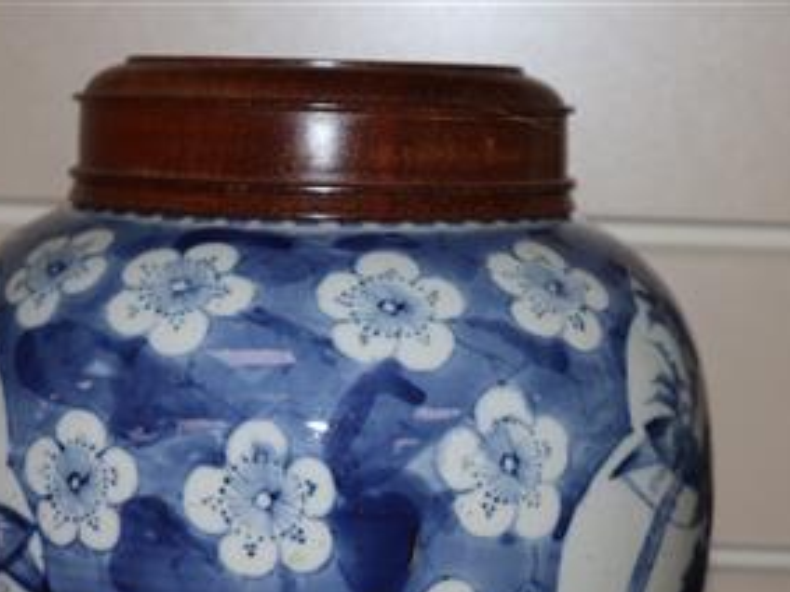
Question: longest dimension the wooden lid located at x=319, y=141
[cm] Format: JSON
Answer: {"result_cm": 12.2}

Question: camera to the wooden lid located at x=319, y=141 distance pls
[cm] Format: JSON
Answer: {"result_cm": 79.5}

